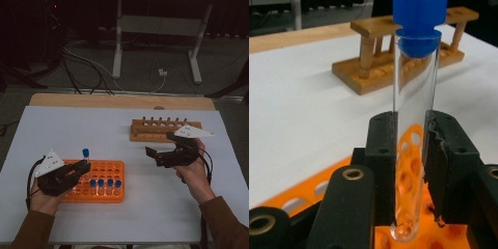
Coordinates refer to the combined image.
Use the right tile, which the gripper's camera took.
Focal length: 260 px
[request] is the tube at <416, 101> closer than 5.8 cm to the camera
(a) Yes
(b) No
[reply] b
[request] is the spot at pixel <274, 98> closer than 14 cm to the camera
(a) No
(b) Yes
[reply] a
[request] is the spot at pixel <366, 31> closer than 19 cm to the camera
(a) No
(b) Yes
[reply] a
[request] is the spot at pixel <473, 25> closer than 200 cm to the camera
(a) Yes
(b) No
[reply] a
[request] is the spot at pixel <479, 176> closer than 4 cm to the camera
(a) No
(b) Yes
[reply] a
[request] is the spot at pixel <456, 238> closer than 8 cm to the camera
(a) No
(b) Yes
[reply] a
